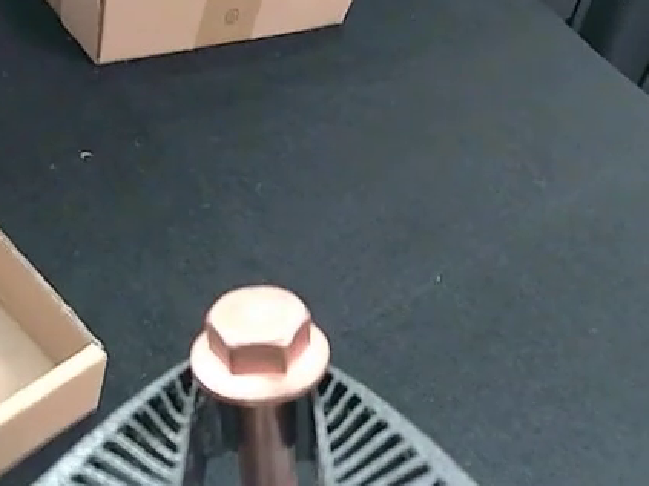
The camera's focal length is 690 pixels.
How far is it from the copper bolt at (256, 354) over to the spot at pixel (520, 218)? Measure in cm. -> I'd say 30.4 cm.
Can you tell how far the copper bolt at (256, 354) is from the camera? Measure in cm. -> The depth is 10.9 cm.
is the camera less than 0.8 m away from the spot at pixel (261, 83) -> Yes
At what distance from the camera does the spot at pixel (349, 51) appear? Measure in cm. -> Somewhere near 46.1 cm.
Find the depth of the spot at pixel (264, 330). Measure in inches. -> It's roughly 4.3 in from the lens.
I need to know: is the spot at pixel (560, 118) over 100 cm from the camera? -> No
